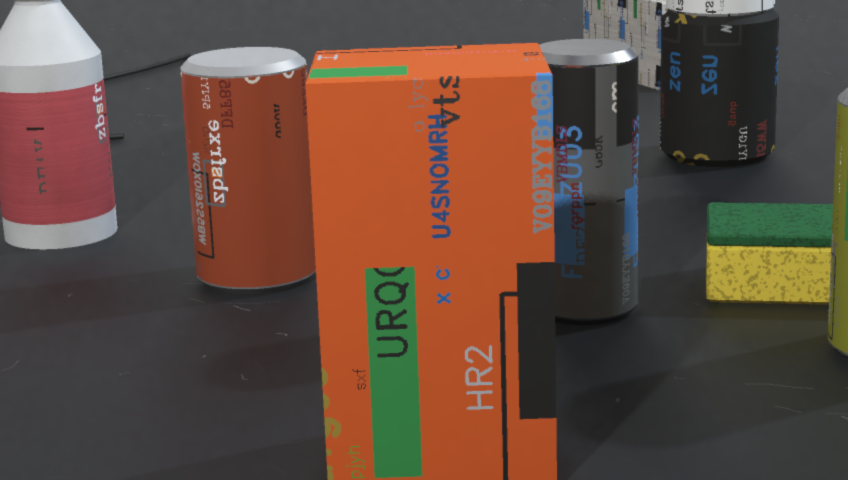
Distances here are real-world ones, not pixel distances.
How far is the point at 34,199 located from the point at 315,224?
0.40 m

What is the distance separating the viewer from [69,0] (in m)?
1.95

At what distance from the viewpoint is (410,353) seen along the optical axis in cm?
59.8

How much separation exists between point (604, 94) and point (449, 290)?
0.650 ft

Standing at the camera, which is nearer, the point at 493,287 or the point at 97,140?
the point at 493,287

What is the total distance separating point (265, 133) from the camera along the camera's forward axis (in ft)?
2.71

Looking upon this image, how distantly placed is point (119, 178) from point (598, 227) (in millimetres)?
443

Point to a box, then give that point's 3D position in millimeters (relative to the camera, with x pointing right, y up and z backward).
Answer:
(435,261), at (4, -8, -588)

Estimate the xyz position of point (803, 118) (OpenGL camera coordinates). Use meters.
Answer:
(0.285, 0.091, -1.205)

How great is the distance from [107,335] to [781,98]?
66.9 cm

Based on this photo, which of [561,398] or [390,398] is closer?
[390,398]

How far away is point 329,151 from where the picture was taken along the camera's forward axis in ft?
1.89

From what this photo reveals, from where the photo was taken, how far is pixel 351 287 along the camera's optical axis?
59.1 cm

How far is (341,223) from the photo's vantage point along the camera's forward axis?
1.914 ft

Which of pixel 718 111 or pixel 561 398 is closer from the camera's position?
pixel 561 398

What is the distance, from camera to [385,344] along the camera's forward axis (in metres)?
0.60

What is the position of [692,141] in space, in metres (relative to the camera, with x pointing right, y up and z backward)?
(0.179, 0.066, -1.071)

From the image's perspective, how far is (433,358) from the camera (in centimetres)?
59.9
